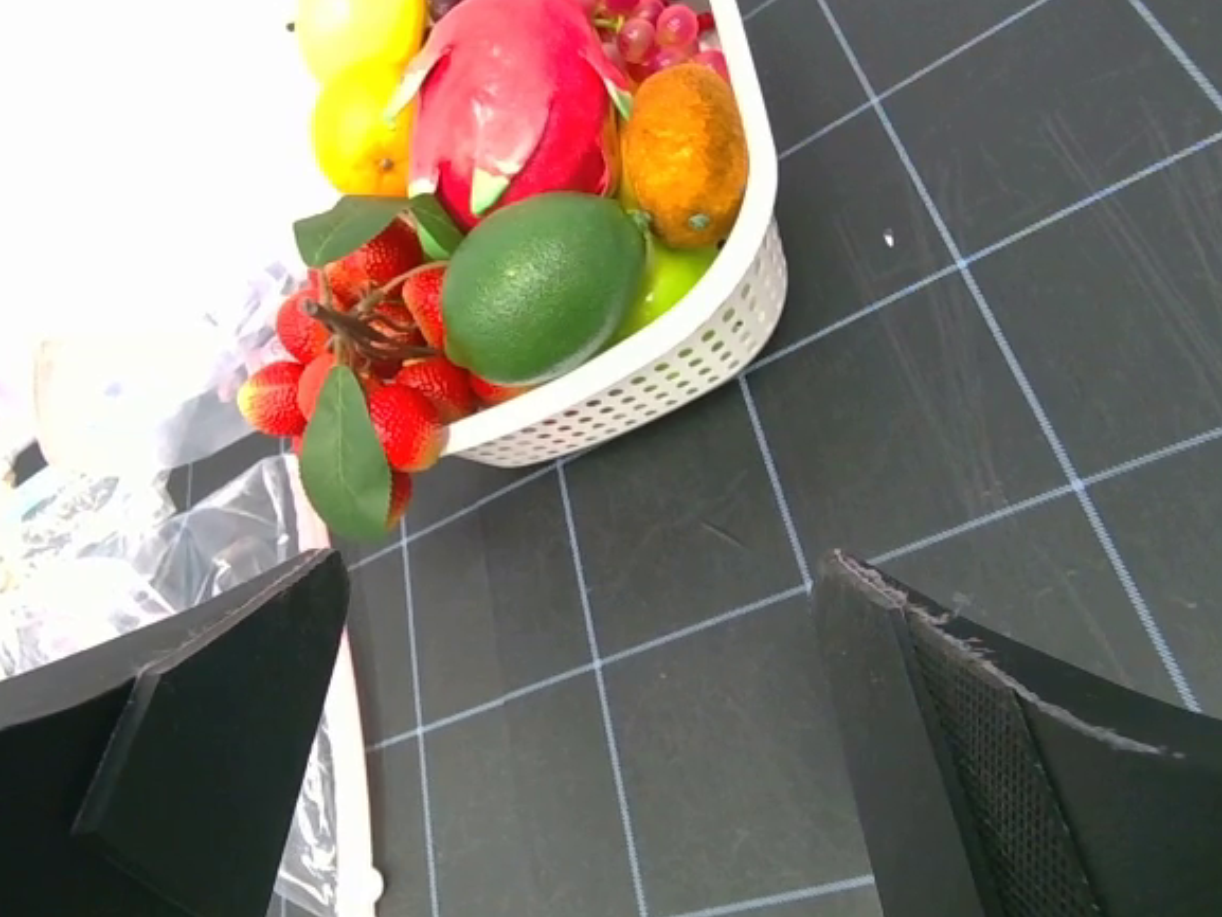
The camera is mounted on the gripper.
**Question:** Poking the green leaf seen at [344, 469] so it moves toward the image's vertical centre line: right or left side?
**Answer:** left

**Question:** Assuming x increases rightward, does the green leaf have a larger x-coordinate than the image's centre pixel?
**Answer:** no

